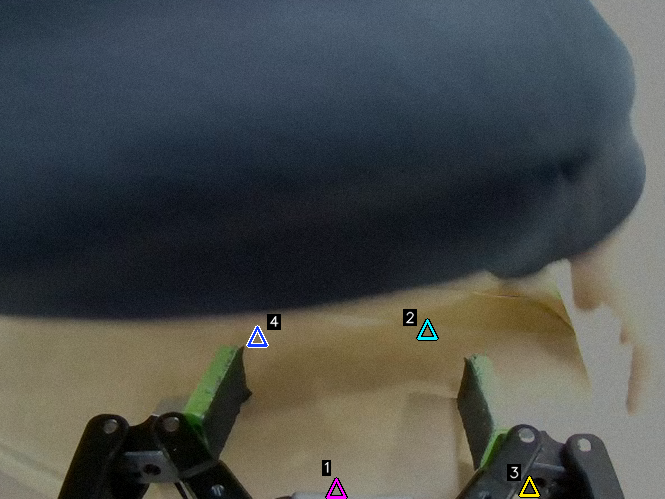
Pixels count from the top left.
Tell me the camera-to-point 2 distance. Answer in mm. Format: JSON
{"answer_mm": 311}
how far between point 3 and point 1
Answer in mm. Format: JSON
{"answer_mm": 139}
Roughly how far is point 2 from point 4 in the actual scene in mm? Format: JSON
{"answer_mm": 132}
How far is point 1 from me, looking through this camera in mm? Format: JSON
{"answer_mm": 213}
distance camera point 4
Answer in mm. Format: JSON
{"answer_mm": 293}
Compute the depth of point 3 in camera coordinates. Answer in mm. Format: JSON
{"answer_mm": 106}
